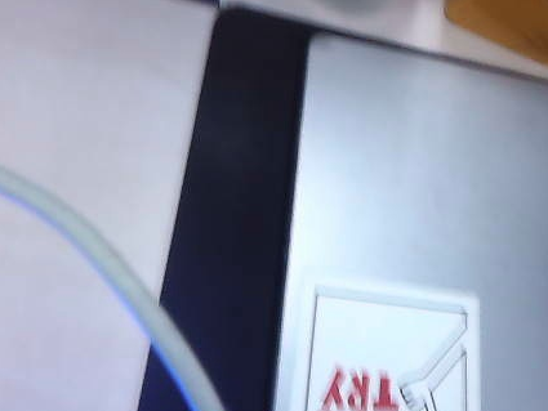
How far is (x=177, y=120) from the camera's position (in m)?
0.313

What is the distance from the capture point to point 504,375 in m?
0.277

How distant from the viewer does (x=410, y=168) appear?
304 millimetres

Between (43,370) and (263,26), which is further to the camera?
(263,26)

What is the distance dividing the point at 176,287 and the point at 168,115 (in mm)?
92

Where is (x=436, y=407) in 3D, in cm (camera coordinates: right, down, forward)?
(7.5, 9.3, 26.7)

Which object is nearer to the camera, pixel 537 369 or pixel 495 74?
pixel 537 369

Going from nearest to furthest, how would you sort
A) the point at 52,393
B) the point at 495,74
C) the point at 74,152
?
the point at 52,393 → the point at 74,152 → the point at 495,74

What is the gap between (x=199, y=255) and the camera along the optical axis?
28.9cm

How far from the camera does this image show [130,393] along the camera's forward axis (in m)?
0.267

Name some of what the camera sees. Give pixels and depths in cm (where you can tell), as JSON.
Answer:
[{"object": "cable", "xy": [59, 218]}, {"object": "silver laptop", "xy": [511, 218], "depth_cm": 30.5}]

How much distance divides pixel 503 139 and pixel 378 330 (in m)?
0.133

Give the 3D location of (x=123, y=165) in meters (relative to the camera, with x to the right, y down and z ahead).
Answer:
(-0.075, -0.020, 0.300)

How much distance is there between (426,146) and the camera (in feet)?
1.018

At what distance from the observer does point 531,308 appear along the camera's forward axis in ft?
0.955

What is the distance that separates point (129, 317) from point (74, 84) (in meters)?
0.123

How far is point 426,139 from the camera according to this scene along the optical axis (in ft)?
1.022
